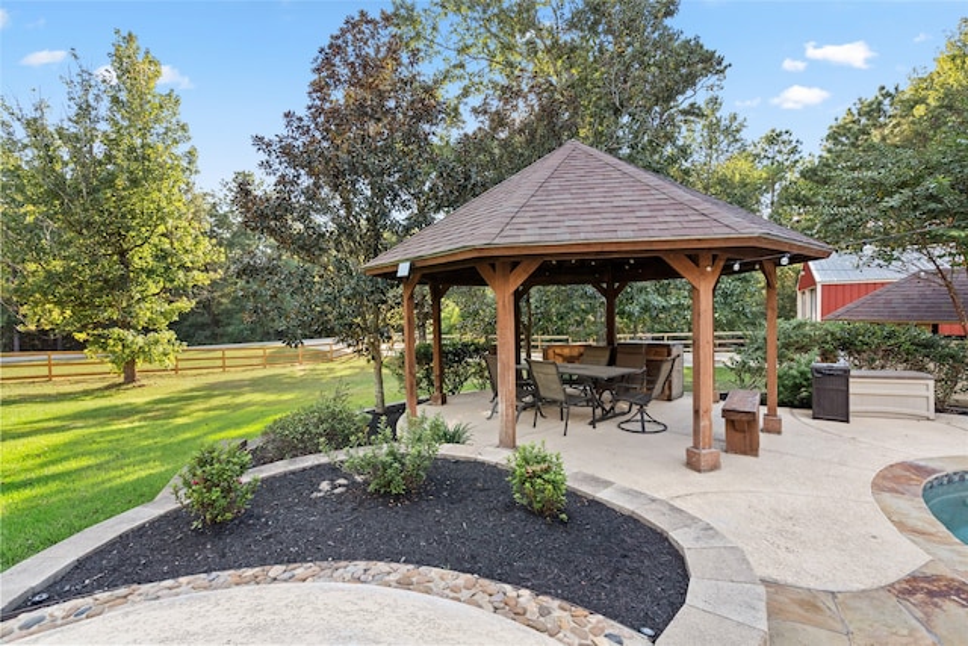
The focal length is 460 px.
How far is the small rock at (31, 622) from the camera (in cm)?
243.4
